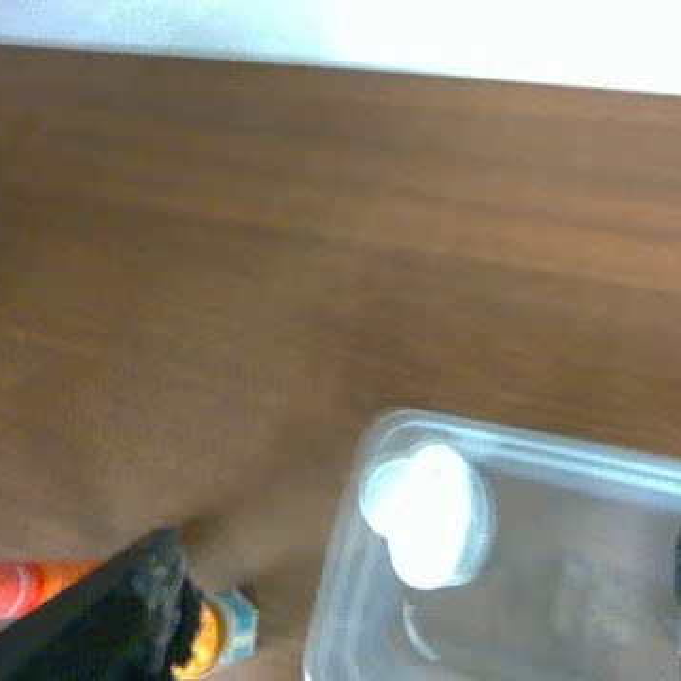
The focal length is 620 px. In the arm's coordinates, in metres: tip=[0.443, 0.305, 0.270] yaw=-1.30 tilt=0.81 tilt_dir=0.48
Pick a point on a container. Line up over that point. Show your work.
Container: at (564, 613)
Where the gripper would land: (509, 568)
Gap right in the picture ≈ 0.029 m
Gap up in the picture ≈ -0.024 m
Picture right, in the arm's axes = (cos(yaw), sin(yaw)) = (cos(-1.30), sin(-1.30)) = (0.267, -0.964)
Picture up, in the arm's axes = (-sin(yaw), cos(yaw)) = (0.964, 0.267)
Move = gap right × picture right + gap up × picture up = 0.029 × (0.267, -0.964) + (-0.024) × (0.964, 0.267) = (-0.015, -0.034) m
New position = tip + move = (0.443, 0.305) + (-0.015, -0.034) = (0.428, 0.271) m
Distance to move = √((-0.015)² + (-0.034)²) = 0.037 m
Lined up before the move (within 0.02 m)? 0.037 ≥ 0.02, so no
